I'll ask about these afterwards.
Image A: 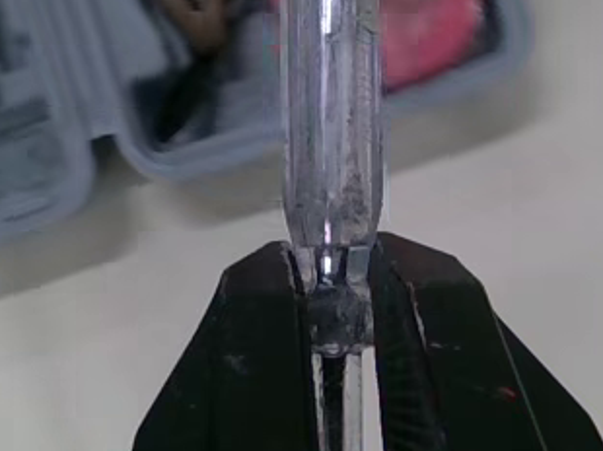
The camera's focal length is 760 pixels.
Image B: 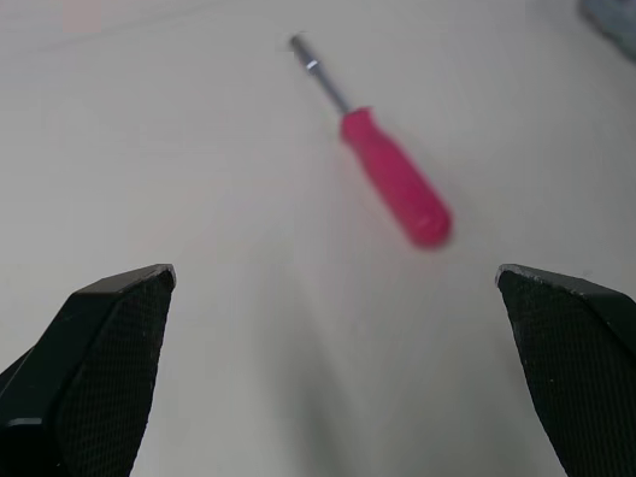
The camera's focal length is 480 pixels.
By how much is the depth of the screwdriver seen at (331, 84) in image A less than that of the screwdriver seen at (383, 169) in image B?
0.136 metres.
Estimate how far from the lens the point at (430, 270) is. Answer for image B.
0.212 metres.
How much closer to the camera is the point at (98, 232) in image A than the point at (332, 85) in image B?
0.054 metres.
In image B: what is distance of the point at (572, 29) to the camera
0.306 metres.
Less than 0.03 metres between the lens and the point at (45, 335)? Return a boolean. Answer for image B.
False
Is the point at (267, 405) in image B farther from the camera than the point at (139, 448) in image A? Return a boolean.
True
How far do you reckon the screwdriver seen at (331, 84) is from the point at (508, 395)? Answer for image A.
0.046 metres.
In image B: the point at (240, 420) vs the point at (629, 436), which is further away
The point at (240, 420).
